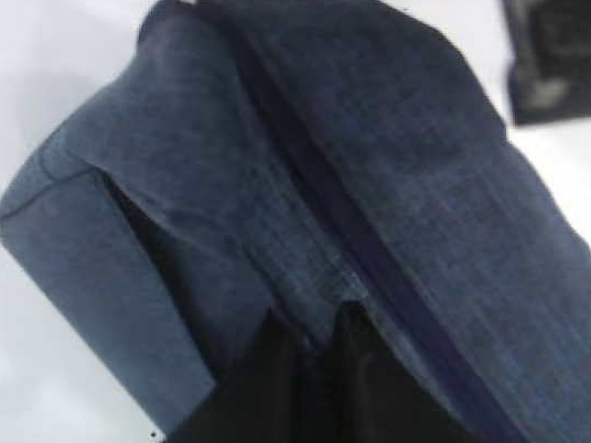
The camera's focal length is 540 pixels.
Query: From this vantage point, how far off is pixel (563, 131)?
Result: 40.7 cm
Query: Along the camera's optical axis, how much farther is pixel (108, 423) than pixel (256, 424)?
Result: 20.8 cm
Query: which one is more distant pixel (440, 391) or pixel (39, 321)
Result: pixel (39, 321)
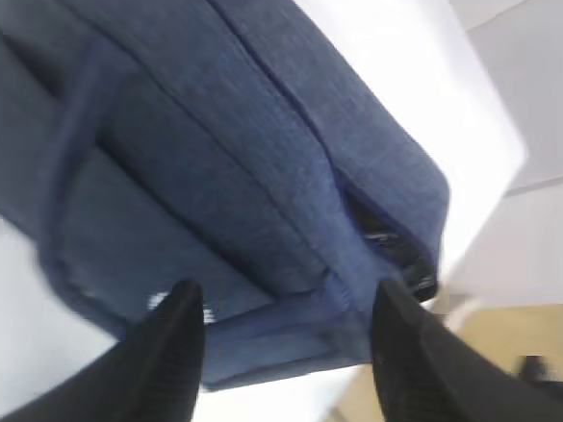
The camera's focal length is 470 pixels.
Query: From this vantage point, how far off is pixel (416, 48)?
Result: 60.0 cm
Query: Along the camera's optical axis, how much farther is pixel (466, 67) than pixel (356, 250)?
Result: 47.6 cm
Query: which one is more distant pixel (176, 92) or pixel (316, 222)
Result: pixel (316, 222)
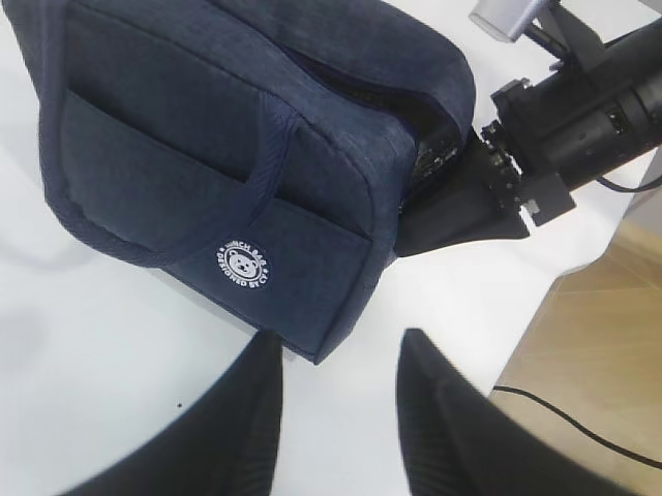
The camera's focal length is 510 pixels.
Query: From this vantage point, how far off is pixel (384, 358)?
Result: 35.7 cm
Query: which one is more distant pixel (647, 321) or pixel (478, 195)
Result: pixel (647, 321)
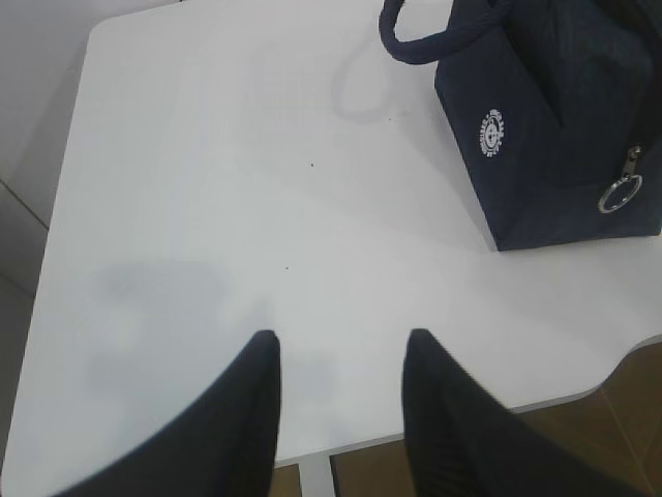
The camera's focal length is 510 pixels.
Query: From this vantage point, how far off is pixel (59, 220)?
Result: 48.1 cm
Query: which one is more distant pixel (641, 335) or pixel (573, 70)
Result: pixel (641, 335)
